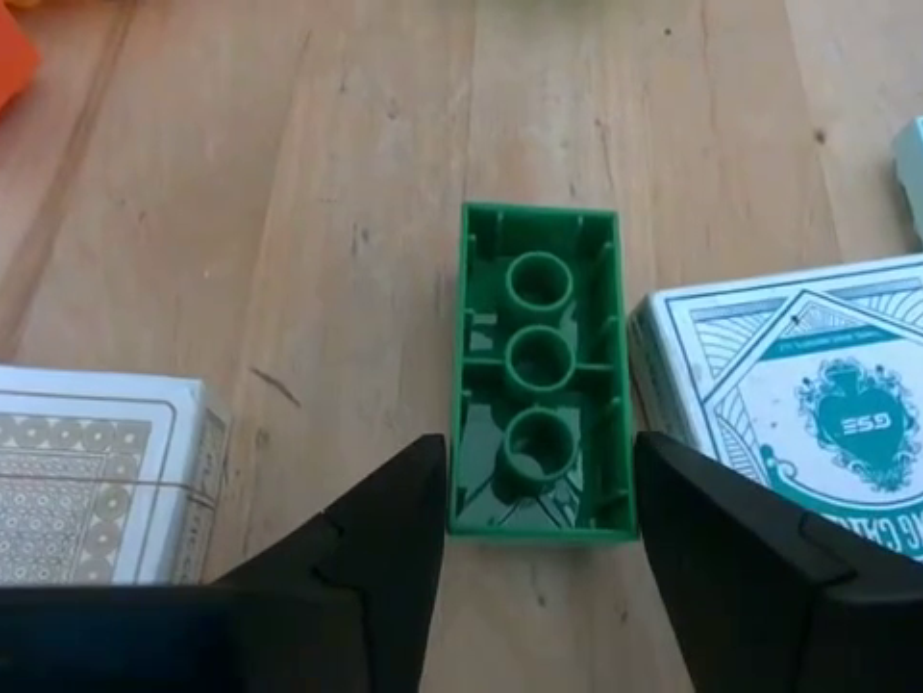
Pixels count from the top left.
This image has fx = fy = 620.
<question>Turn the picture a quarter turn clockwise: would the teal-printed card deck at (814, 374) be above or below the green brick at (541, 474)?</question>
<answer>Below.</answer>
<question>Of the green brick at (541, 474) and the teal-printed card deck at (814, 374), how many sit further right in the photo than the teal-printed card deck at (814, 374): none or one?</question>
<answer>None.</answer>
